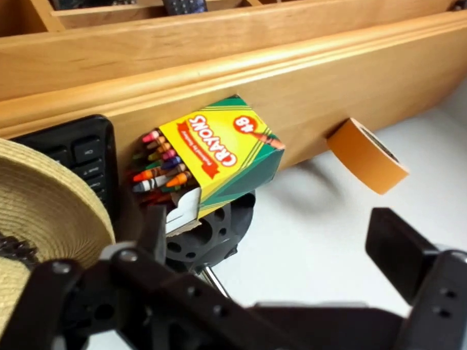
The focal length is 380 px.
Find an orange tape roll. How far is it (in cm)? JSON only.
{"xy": [368, 157], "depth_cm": 54.4}
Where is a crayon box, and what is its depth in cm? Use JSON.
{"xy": [217, 151], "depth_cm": 32.0}
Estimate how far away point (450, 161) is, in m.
0.794
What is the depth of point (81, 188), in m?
0.256
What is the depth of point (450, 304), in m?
0.087
